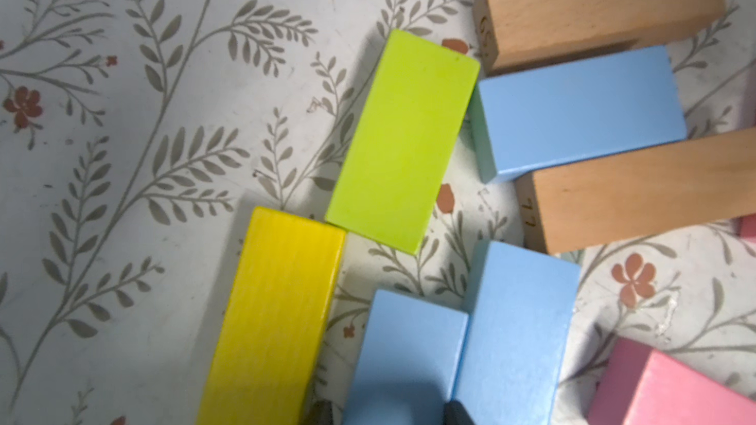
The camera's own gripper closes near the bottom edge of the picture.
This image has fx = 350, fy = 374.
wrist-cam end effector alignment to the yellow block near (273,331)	Left 33 mm, up 15 mm
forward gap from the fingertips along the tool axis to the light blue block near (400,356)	11 mm
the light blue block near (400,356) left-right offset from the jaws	Right 4 mm
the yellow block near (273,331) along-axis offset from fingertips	15 mm
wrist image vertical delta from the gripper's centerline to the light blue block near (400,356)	Up 9 mm
